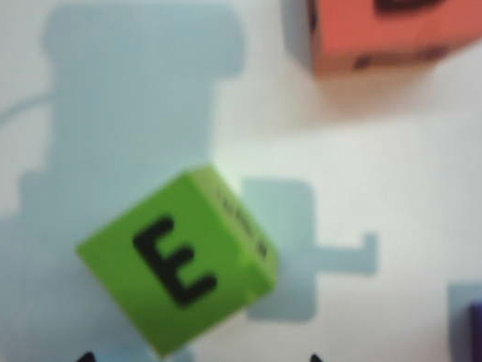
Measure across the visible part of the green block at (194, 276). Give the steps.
True size ≈ 4.7 cm
Edge pixels: (143, 202), (223, 318)
Apparent size = √((223 − 143)² + (318 − 202)²) = 141 px
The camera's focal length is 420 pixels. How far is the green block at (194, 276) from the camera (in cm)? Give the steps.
Distance from the camera = focal length × true size / apparent size = 420 × 4.7 / 141 = 14.0 cm
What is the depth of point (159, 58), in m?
0.182
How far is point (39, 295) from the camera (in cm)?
20.4
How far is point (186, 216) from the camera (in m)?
0.137
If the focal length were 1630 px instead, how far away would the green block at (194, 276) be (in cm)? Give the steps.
Distance from the camera = focal length × true size / apparent size = 1630 × 4.7 / 141 = 54.3 cm
